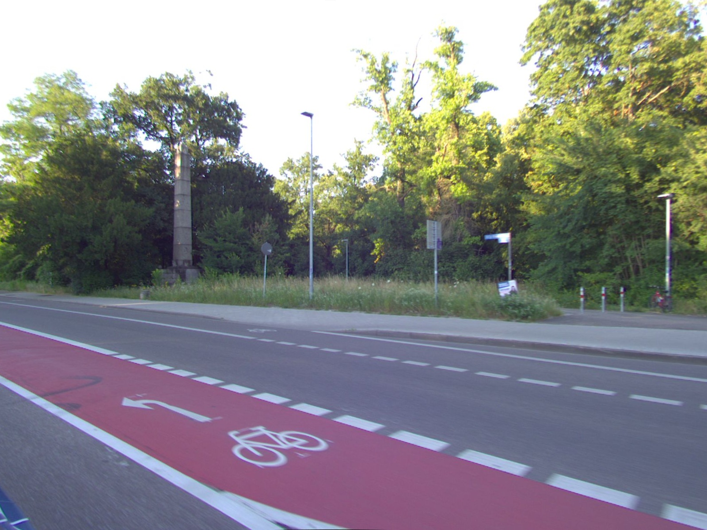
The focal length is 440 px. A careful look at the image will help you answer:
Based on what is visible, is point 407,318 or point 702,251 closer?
point 407,318

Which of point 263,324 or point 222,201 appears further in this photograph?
point 222,201

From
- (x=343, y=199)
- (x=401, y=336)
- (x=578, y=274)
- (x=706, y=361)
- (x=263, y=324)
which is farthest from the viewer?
(x=343, y=199)

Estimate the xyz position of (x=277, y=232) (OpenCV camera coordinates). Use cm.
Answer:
(-672, -273, 3849)

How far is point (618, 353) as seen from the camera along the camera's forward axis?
9.20 m

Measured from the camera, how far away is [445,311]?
51.3 ft

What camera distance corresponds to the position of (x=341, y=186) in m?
62.4

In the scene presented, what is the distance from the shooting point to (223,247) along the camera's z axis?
33.6m

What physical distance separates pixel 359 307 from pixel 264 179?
2572cm

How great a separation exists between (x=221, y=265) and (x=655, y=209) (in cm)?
2764

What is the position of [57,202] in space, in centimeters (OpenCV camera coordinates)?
(-2019, -411, 2910)

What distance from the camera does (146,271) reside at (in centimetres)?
3477

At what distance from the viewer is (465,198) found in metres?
31.3

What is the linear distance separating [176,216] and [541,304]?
96.3 ft

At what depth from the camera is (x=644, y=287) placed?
2015cm

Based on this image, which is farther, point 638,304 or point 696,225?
point 696,225

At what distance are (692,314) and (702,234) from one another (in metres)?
5.23

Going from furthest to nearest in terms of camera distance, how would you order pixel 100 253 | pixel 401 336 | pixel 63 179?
pixel 63 179 > pixel 100 253 > pixel 401 336

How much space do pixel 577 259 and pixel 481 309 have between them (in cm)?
1075

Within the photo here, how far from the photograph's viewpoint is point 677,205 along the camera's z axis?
764 inches

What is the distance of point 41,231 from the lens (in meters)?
28.4

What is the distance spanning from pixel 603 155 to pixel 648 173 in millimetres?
1957

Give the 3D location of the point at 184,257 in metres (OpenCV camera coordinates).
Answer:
(-13.64, -0.60, 35.05)
